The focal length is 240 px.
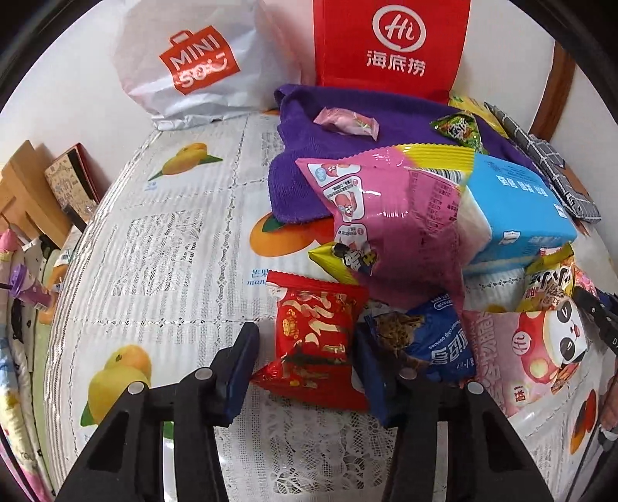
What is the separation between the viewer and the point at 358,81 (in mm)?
273

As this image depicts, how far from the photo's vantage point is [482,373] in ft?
0.295

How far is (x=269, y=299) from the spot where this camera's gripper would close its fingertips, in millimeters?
28

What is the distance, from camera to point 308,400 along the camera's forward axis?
0.096 metres

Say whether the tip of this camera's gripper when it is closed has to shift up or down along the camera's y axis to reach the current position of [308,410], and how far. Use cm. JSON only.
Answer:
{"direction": "down", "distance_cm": 3.4}

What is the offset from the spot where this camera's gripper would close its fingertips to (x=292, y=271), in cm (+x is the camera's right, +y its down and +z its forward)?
(-0.7, -3.3, 1.6)

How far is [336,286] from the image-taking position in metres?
0.116

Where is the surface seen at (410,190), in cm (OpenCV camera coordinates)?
(4.8, -3.5, 9.7)

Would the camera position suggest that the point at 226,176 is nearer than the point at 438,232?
No

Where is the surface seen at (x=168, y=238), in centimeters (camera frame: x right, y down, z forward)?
(-10.7, -2.4, 16.3)

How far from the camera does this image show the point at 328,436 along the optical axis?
0.092 metres

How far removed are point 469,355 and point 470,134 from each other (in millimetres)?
297

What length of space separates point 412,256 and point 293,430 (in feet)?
0.332

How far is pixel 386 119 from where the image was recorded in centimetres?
27.2

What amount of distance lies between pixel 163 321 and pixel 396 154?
168 millimetres

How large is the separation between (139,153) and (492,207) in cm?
40.3

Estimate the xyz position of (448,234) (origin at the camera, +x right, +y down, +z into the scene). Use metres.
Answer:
(0.070, -0.017, 0.100)

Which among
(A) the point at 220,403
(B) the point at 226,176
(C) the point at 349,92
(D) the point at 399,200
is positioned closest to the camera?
(A) the point at 220,403

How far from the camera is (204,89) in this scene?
231 mm

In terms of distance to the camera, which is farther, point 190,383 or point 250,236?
point 250,236

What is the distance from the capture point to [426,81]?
0.253m

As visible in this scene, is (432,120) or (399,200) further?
(432,120)

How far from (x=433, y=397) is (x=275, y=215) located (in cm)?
14.4

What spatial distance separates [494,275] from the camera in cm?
14.3

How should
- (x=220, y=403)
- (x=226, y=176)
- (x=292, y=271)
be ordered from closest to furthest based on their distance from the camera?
(x=220, y=403)
(x=292, y=271)
(x=226, y=176)

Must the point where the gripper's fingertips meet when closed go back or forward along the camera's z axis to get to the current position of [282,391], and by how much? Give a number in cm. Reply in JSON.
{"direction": "back", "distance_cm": 3.5}

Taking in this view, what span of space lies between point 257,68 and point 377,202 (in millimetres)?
278
